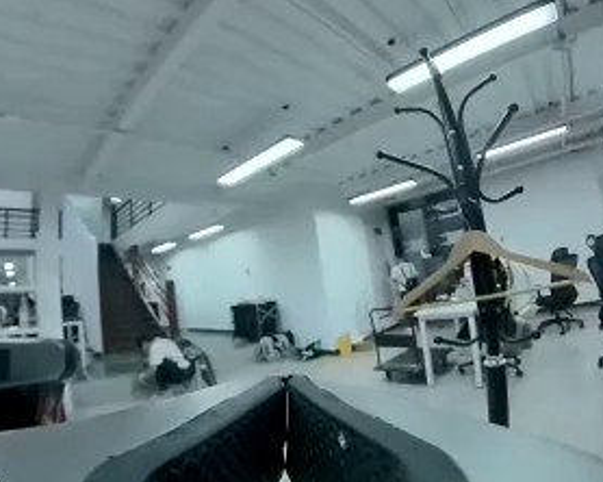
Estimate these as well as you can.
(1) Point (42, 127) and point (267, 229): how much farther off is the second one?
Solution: 9.8 feet.
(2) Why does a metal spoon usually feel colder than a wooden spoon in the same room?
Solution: Metal conducts heat away from the hand faster than wood does.
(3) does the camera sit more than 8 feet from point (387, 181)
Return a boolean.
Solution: True
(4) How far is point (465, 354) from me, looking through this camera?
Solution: 12.0 feet.
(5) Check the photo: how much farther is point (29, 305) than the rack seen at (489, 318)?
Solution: 7.1 feet.
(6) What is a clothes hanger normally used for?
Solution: Hanging up garments
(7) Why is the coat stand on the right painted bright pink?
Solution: The coat stand on the right is not bright pink; it is black.
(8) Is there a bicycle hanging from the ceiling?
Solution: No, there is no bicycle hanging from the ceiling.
